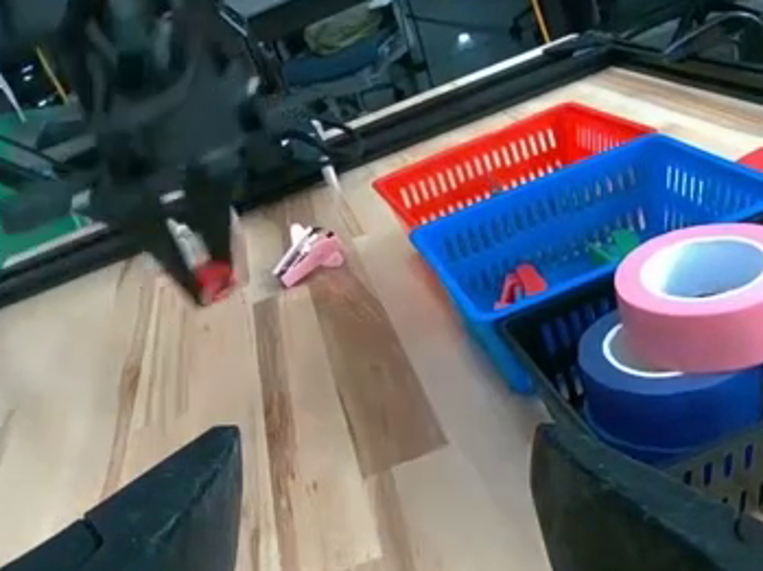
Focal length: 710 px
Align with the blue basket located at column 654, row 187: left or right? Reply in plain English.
From the hand's current position, the blue basket is to the right.

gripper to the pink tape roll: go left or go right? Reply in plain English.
Relative to the gripper, the pink tape roll is on the right.

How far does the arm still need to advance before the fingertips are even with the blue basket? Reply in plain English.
Measured along the approach axis, the fingertips are short of the blue basket by 12.2 inches.

